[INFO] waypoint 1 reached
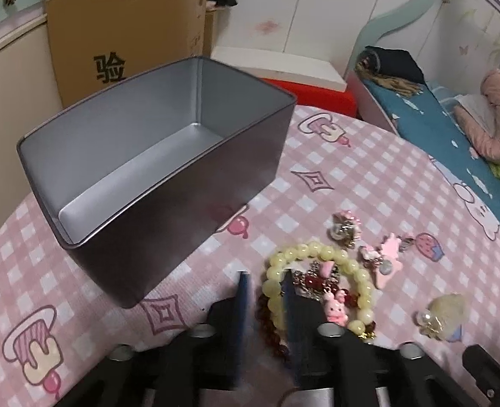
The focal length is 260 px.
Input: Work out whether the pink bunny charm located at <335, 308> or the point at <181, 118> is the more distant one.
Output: point at <181, 118>
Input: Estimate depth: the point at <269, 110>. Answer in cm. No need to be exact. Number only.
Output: 17
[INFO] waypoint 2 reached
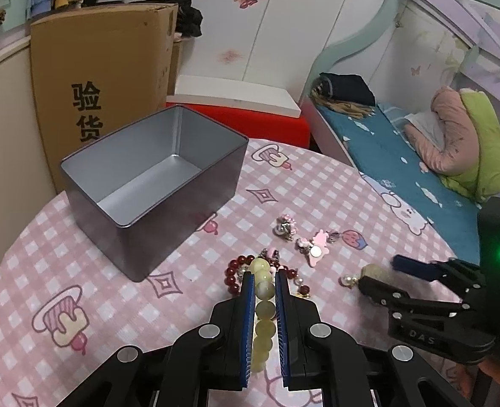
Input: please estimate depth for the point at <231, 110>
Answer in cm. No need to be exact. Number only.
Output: 120
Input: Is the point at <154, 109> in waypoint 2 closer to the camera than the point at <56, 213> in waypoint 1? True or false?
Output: false
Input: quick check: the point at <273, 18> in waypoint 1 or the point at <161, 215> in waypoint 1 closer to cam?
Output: point at <161, 215> in waypoint 1
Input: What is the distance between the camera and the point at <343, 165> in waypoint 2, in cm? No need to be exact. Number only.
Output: 38
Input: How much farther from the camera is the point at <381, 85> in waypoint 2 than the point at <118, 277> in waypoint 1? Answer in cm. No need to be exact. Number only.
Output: 140
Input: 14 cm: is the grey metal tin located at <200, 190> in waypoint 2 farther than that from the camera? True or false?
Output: true
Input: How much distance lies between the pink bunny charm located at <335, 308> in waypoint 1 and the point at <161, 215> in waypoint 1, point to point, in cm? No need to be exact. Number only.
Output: 10
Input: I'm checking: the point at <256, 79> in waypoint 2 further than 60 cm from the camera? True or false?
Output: true
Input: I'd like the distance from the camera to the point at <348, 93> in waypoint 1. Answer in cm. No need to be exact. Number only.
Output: 114
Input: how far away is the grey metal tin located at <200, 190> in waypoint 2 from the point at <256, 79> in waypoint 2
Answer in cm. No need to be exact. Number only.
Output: 143
